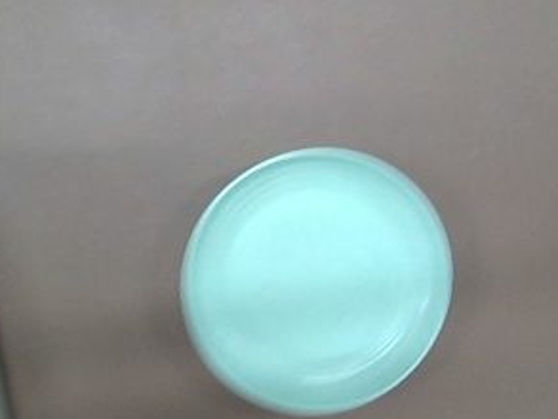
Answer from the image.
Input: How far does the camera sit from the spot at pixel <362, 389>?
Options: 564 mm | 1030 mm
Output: 564 mm
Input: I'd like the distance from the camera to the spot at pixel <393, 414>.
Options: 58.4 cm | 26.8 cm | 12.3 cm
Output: 58.4 cm
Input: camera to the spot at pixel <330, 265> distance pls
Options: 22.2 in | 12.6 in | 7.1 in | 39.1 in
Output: 22.2 in
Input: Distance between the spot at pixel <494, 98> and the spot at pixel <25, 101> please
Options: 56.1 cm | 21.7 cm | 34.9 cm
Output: 34.9 cm
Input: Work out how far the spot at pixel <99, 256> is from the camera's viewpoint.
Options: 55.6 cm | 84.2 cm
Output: 55.6 cm
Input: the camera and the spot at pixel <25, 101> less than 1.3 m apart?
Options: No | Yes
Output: Yes
